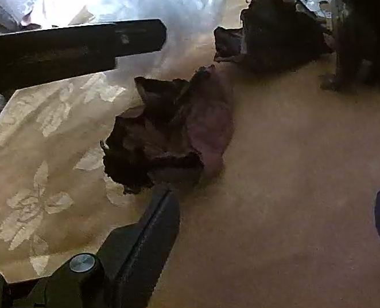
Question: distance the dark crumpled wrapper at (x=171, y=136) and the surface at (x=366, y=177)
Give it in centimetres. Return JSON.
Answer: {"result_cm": 8.7}

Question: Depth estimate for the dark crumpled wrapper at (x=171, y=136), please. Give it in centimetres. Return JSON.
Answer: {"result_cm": 16.0}

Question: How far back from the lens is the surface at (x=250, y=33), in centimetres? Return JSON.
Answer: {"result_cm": 17.6}

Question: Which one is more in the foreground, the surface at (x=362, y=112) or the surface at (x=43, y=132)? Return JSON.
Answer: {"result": "surface at (x=362, y=112)"}

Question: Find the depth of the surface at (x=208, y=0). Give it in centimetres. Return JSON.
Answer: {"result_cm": 18.7}

